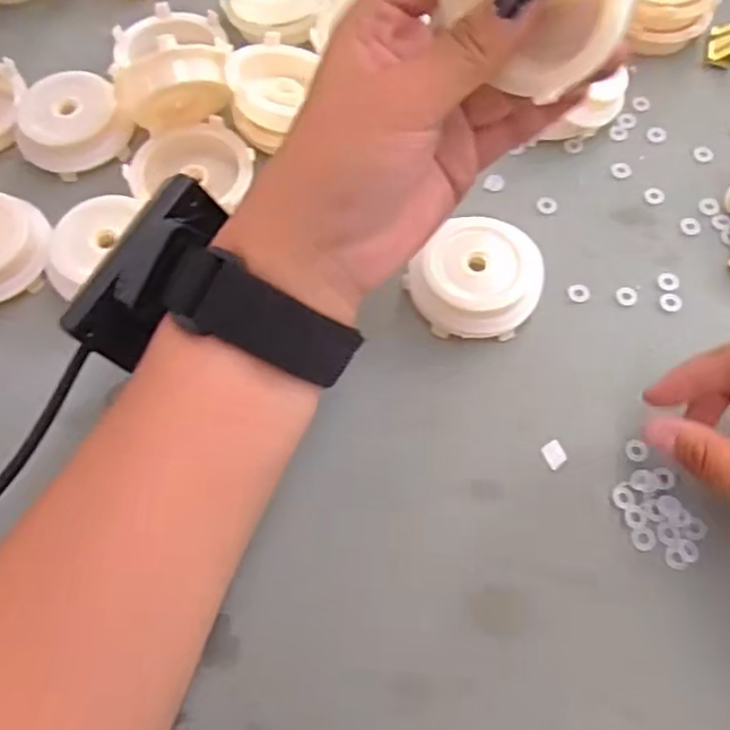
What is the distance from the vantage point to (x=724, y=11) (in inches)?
15.28

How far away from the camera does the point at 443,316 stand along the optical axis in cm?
30.2

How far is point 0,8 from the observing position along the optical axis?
15.76 inches

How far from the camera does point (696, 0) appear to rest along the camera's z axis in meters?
0.352

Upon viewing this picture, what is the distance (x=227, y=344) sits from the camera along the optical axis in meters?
0.216

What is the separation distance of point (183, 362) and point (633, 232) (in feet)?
0.750

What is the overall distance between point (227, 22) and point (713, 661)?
1.253 feet

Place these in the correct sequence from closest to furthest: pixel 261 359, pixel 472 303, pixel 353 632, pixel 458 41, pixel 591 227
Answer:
pixel 458 41 → pixel 261 359 → pixel 353 632 → pixel 472 303 → pixel 591 227

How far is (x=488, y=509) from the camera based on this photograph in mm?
277

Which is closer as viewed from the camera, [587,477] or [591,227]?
[587,477]

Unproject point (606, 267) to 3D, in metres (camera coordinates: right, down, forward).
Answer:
(0.113, -0.046, 0.324)

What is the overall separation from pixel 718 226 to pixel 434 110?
0.196 m

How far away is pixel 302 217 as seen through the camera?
210mm

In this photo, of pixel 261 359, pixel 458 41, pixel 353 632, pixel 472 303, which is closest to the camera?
pixel 458 41

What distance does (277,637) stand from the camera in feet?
0.849

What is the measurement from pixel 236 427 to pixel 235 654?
9.6 cm

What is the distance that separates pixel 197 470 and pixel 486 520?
12.2cm

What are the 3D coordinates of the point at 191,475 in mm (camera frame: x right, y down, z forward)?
(-53, 34, 211)

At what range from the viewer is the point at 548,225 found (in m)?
0.334

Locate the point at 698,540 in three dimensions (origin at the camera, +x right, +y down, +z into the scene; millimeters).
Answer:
(129, 68, 268)

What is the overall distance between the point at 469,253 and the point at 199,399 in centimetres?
14.6

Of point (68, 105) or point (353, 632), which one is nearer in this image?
point (353, 632)
